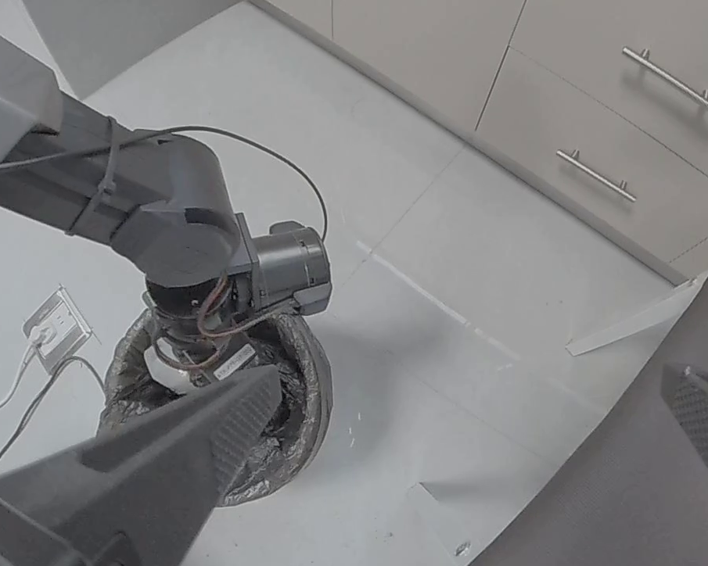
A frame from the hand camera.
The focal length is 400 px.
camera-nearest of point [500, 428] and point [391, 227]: point [500, 428]
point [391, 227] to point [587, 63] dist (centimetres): 46.0
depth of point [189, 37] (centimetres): 93.2
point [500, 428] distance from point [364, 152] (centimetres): 58.9
